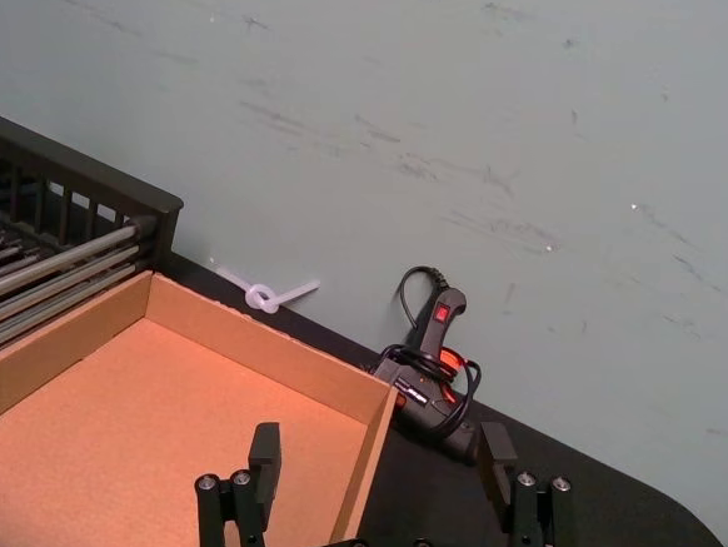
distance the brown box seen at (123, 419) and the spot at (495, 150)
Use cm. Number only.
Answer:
30.6
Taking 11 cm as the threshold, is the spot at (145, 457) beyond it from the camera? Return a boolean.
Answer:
True
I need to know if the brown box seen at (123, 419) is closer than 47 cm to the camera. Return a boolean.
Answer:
True
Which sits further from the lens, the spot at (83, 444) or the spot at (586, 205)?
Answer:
spot at (586, 205)
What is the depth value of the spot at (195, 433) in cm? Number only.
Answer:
29.5
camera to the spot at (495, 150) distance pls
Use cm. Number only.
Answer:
36.2
